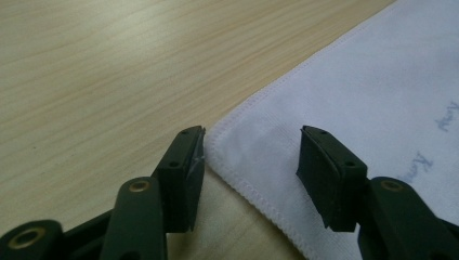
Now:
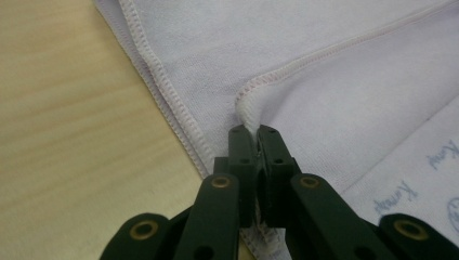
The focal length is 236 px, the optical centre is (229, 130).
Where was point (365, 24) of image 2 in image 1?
out of view
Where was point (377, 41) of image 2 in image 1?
out of view
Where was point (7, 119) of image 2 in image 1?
out of view
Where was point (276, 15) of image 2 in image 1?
out of view
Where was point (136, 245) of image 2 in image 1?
on the gripper
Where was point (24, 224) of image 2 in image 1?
out of view
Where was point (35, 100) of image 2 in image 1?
out of view
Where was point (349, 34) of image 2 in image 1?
out of view
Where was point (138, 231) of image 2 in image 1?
on the gripper
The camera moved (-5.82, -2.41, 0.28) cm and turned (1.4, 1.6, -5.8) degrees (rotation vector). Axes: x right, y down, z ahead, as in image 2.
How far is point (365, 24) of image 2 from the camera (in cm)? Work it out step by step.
In image 1: out of view, so can't triangulate
Estimated depth: about 21.0 cm
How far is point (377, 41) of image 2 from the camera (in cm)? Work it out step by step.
In image 1: out of view, so can't triangulate
Estimated depth: about 20.2 cm
